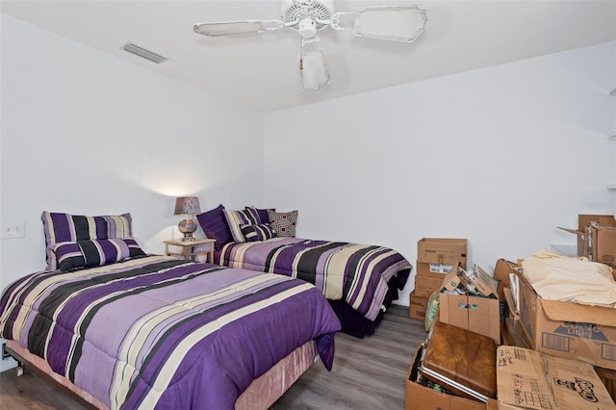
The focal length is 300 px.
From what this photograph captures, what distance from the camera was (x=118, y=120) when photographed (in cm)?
286

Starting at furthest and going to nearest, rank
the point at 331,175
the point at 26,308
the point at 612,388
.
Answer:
the point at 331,175 → the point at 26,308 → the point at 612,388

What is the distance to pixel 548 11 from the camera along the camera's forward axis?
214cm

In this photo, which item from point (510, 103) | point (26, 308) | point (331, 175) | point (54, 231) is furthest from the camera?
point (331, 175)

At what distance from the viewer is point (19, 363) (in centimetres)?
210

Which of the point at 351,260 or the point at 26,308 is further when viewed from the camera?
the point at 351,260

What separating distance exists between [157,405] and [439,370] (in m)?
1.33

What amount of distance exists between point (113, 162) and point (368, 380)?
9.46ft

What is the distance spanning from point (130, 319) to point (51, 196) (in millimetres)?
1734

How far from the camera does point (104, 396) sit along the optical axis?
1.33 meters

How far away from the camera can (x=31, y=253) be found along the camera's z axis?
2.30 meters

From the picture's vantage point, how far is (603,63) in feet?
8.57

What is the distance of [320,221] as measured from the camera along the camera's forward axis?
4188mm

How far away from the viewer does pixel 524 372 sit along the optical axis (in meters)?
1.34

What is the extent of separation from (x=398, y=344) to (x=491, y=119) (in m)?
2.40

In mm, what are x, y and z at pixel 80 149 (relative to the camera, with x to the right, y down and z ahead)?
(-1983, -482, 2594)

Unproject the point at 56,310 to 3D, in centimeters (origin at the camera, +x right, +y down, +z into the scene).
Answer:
(-139, 58, 164)

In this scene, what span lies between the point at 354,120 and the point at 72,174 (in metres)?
3.05

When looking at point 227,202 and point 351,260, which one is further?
point 227,202

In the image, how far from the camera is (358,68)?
309 cm

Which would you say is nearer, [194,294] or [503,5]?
[194,294]

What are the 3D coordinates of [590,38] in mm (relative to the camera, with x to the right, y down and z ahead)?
(2380, -1407, 2508)

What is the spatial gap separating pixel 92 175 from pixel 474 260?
12.5 ft
